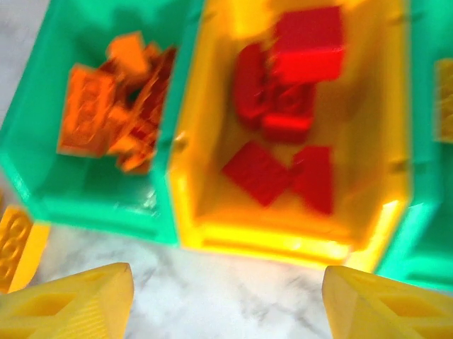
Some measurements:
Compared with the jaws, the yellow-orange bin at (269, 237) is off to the right.
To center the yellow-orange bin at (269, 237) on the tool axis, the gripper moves 2.5 centimetres right and 3.6 centimetres down.
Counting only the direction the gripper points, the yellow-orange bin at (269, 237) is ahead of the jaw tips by 6.9 centimetres.
